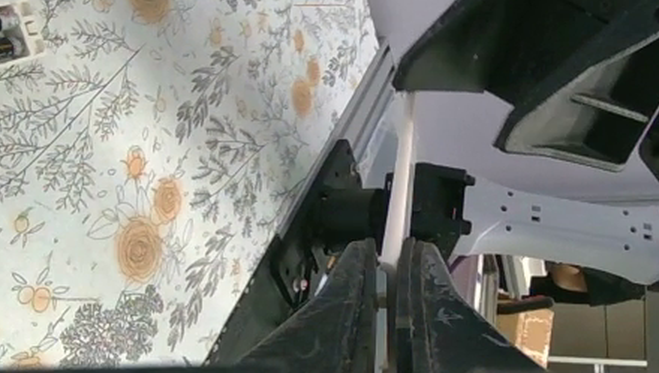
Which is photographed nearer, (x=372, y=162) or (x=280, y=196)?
(x=280, y=196)

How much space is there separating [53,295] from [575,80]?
29.8cm

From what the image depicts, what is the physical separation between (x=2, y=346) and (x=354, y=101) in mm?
491

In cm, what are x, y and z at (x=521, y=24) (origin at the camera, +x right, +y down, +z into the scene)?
(8.5, -7.1, 27.4)

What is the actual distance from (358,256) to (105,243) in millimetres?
311

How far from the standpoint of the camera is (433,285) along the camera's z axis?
11.0 centimetres

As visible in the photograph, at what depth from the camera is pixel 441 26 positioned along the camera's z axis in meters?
0.233

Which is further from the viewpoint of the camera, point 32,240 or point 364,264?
point 32,240

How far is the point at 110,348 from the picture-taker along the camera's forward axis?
40.5cm

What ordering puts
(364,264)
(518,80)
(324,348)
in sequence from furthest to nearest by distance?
(518,80) → (364,264) → (324,348)

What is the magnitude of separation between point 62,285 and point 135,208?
7.0cm

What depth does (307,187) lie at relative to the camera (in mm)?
641

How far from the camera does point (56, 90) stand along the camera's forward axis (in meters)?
0.375

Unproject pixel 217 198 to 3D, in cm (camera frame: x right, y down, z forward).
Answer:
(-8.3, 0.9, 50.7)

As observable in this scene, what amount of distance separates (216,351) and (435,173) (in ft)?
0.781

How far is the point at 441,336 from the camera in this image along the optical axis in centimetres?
8.8

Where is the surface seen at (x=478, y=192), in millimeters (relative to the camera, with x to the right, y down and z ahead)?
(136, 5, 574)

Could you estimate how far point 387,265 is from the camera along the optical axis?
124mm

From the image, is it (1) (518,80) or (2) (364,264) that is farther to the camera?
(1) (518,80)

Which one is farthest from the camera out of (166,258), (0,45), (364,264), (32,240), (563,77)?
(166,258)

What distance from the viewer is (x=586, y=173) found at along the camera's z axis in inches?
34.66

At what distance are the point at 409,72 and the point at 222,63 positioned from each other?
1.024 ft

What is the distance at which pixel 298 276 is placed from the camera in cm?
60.4
